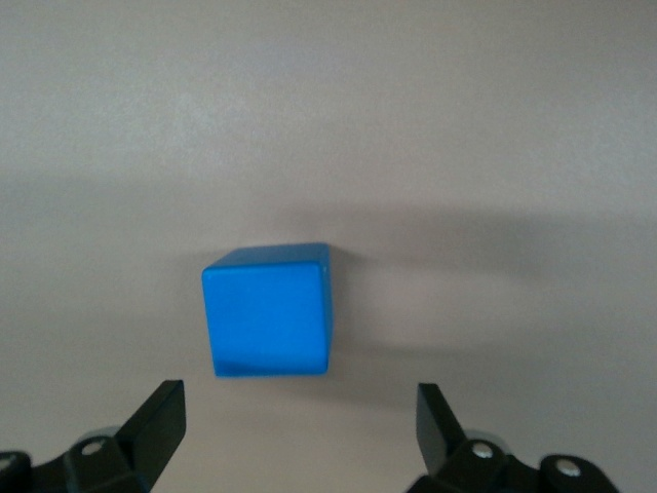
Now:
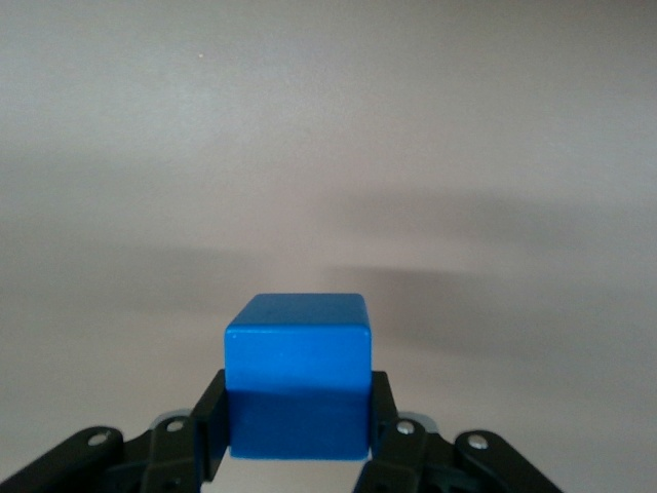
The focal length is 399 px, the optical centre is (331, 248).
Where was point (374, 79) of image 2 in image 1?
[370, 15]
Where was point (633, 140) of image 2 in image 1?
out of view
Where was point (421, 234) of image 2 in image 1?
[441, 238]
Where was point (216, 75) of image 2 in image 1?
[144, 14]
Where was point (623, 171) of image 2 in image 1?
out of view
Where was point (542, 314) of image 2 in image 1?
[615, 350]
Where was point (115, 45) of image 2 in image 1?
out of view
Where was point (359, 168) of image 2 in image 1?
[352, 145]
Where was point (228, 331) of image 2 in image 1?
moved
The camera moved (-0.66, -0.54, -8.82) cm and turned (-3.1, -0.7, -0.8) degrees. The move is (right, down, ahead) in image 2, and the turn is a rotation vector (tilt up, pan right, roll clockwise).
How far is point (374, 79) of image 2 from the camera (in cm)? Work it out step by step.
Same point in image 1: (370, 15)
Lens distortion: small
With the camera's turn undone = (370, 15) rotated by (3.1, 0.7, 0.8) degrees = (380, -15)
Shift in y = -15 - 79 = -94 px
Pixels from centre = -15 - 248 = -263 px
Depth = (focal length * move down - pixels from centre * move ahead) / shift = (399 * (-0.54) - (-263) * (-8.82)) / (-94) = (-215.46 - 2319.66) / (-94) = -2535.12 / (-94) = 27.0 cm
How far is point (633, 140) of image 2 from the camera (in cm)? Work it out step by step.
Same point in image 1: out of view, so can't triangulate
Depth by eye ≈ 26.5 cm
